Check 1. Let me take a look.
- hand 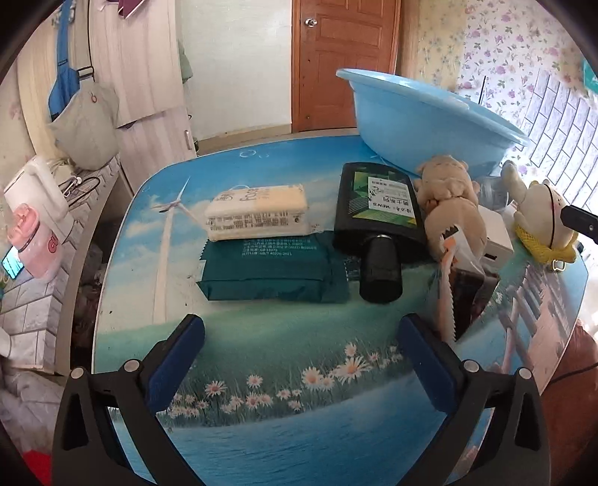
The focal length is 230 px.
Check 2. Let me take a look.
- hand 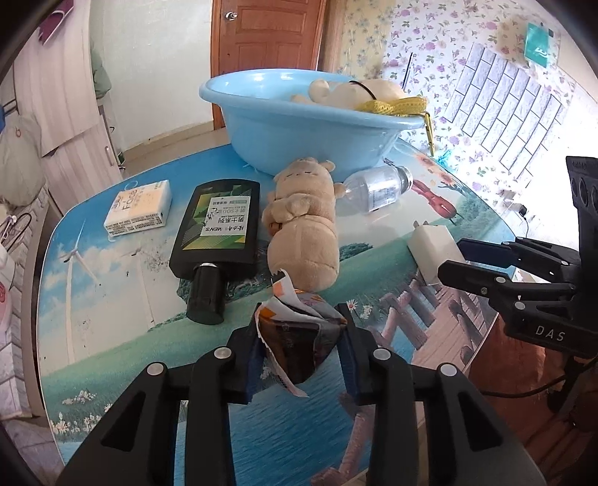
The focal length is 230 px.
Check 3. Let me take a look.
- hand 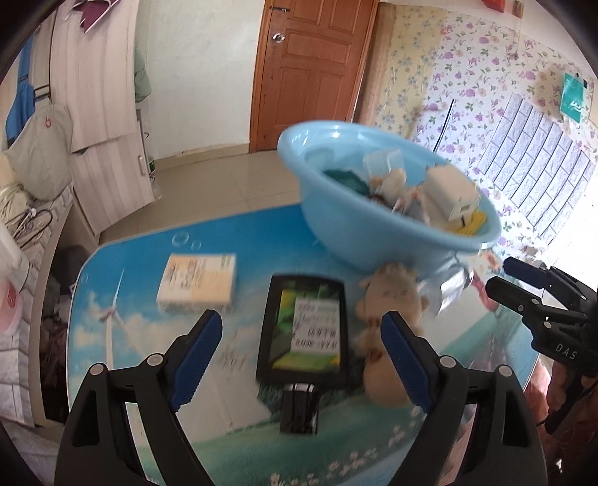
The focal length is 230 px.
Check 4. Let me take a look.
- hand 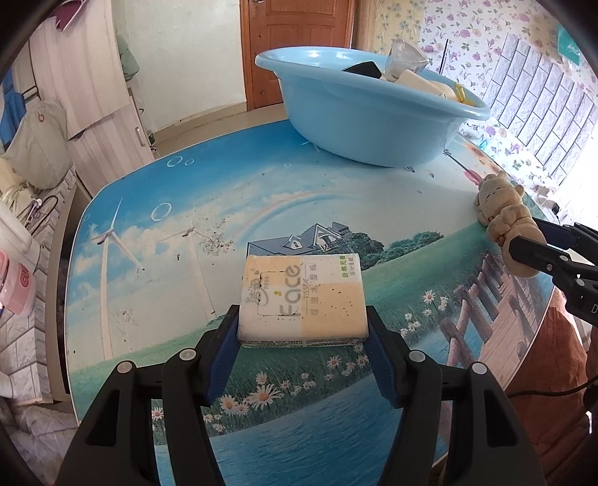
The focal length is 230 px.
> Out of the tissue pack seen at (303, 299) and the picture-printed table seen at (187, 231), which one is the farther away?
the picture-printed table
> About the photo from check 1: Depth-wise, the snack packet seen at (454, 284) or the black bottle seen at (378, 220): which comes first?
the snack packet
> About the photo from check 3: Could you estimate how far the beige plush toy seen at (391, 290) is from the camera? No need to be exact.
15 cm
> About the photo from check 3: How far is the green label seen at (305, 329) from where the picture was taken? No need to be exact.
15 cm
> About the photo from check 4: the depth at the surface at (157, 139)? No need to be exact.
121 cm
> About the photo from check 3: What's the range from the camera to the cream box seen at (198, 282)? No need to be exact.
17 cm
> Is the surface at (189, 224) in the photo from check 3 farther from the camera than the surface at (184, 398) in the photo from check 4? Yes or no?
yes
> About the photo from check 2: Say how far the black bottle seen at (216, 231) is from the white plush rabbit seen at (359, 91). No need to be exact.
16 cm
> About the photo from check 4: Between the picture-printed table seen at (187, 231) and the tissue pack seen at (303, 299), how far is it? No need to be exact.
11 cm
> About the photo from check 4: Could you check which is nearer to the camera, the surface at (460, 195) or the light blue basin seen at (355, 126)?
the light blue basin seen at (355, 126)
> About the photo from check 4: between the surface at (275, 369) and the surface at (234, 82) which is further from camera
the surface at (234, 82)
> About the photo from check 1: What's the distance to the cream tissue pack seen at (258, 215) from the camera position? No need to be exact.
13 cm
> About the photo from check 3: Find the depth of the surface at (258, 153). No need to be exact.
161 cm
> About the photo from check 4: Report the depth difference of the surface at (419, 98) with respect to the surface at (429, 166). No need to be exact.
-11 cm
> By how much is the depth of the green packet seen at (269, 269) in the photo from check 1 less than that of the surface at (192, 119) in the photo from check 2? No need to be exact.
118 cm
